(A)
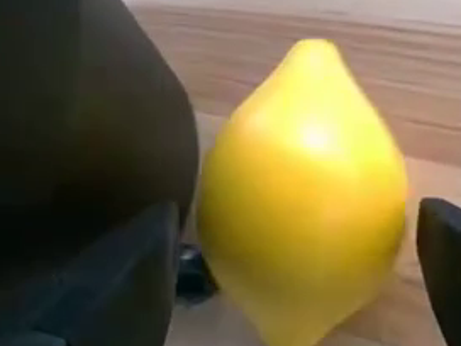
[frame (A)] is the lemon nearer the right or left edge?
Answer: Right
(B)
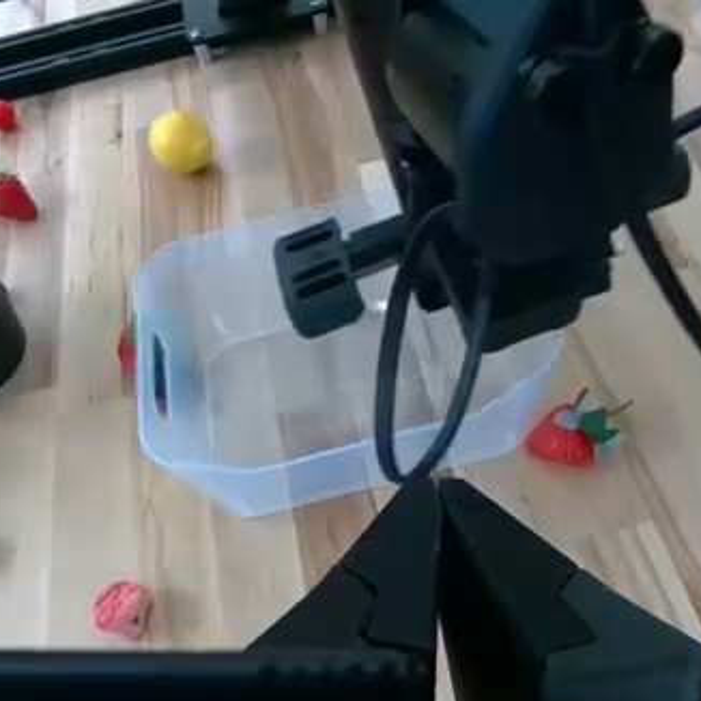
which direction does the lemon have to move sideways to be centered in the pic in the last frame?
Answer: Right
